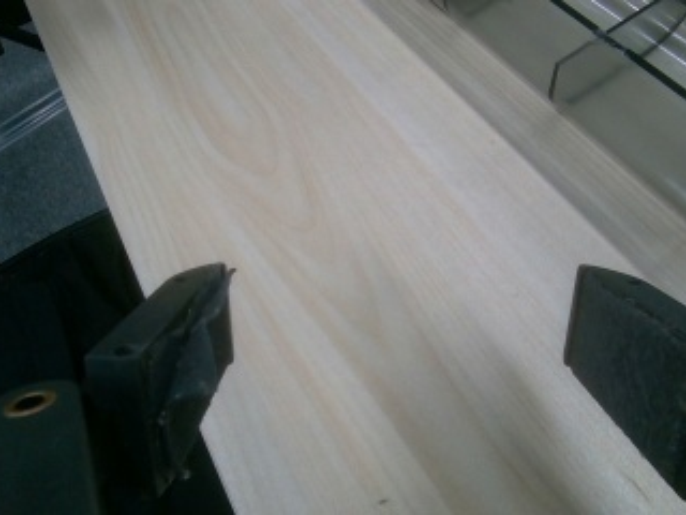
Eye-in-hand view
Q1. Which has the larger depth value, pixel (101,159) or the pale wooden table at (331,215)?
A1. Pixel (101,159)

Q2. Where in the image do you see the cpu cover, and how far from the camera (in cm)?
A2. I can't tell, because I don't see any cpu cover.

